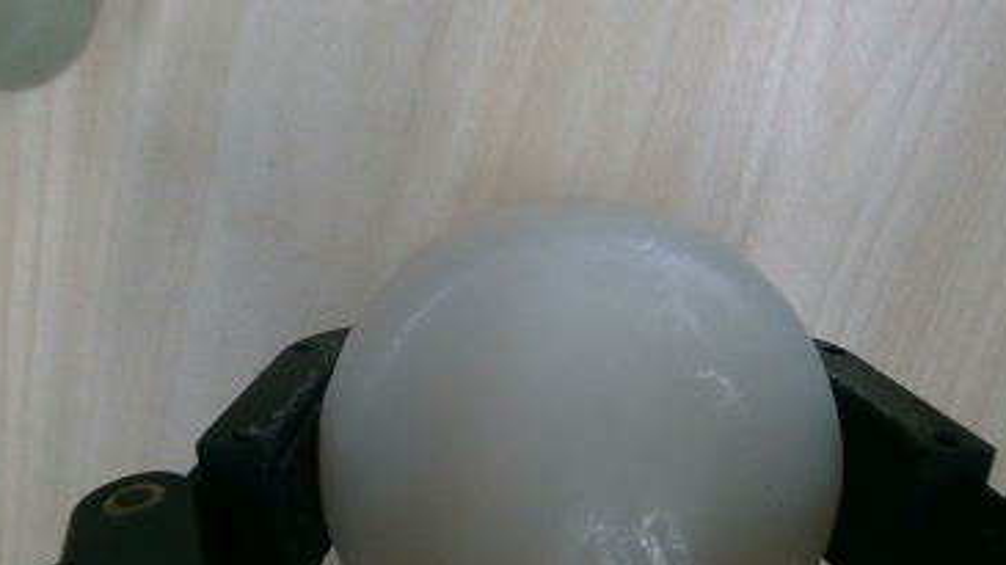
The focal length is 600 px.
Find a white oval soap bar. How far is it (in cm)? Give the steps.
Location: (582, 425)
Edges: (323, 434), (836, 434)
Span in the image = 836 − 323 = 513 px
Real span ≈ 6.3 cm
Depth = focal length × real span ÷ span in the image = 600 × 6.3 ÷ 513 = 7.4 cm
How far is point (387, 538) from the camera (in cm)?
7.2
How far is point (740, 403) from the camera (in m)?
0.069
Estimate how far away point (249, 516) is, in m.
0.068
